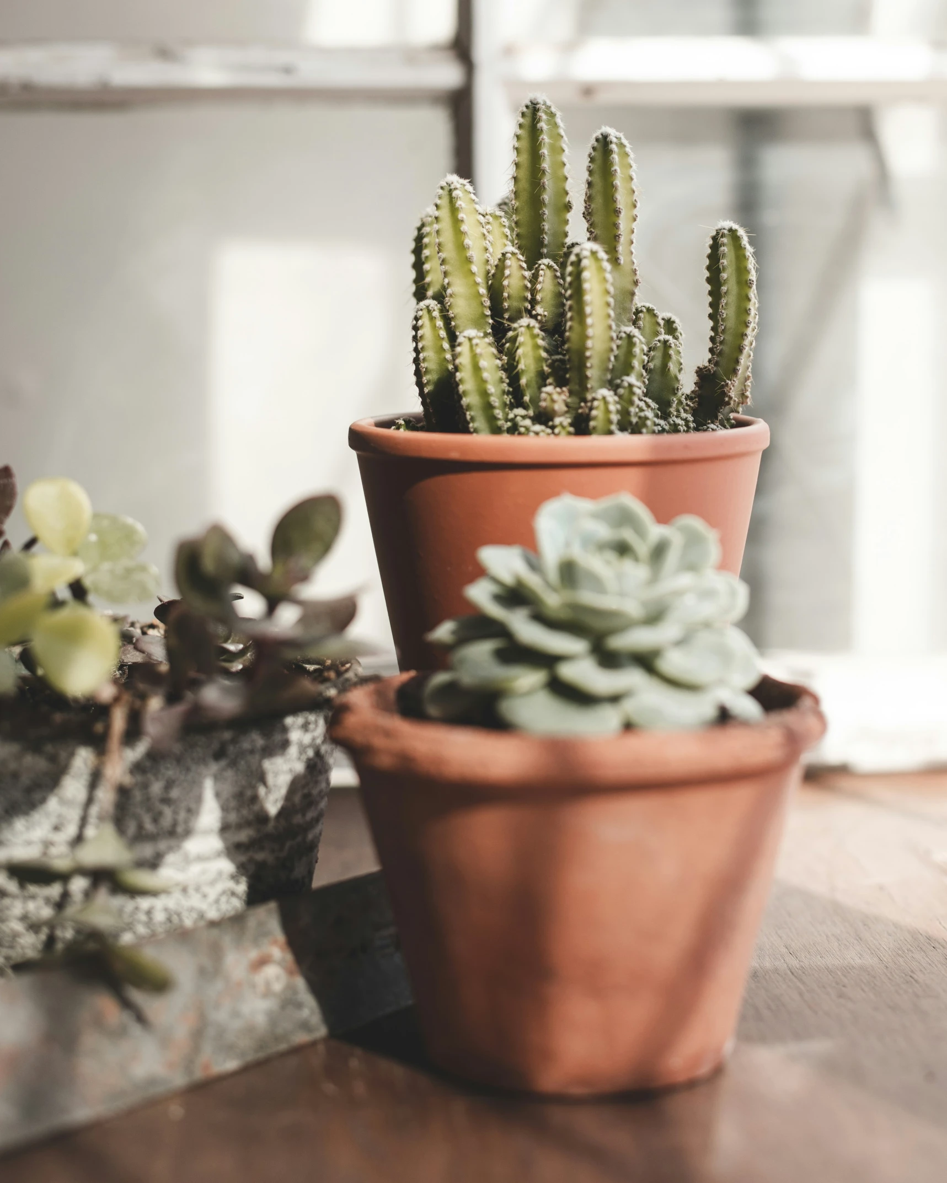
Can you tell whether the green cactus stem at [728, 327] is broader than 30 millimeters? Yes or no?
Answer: no
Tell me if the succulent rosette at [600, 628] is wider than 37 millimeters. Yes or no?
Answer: yes
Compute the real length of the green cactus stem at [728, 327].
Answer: 61 millimeters
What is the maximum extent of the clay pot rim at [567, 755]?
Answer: 107 millimeters
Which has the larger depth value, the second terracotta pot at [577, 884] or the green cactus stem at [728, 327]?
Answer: the green cactus stem
